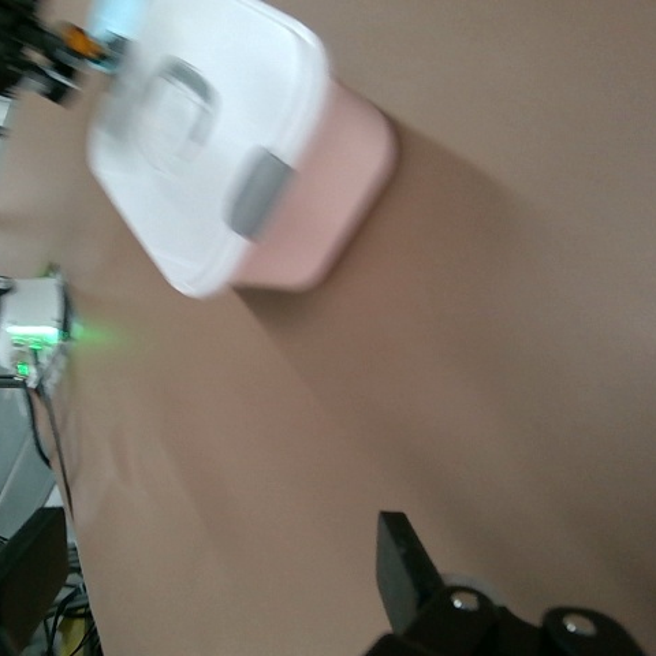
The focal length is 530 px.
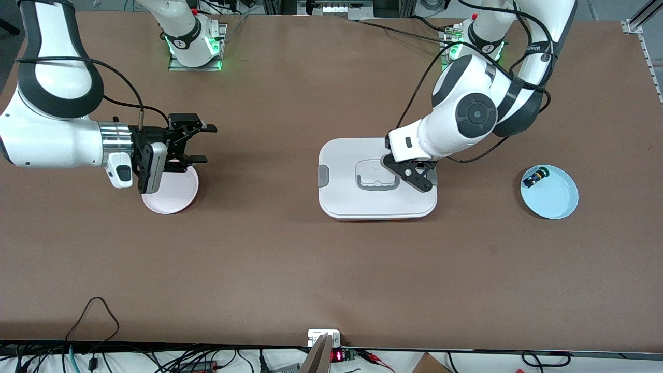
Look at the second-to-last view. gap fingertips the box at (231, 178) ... 31.6 cm
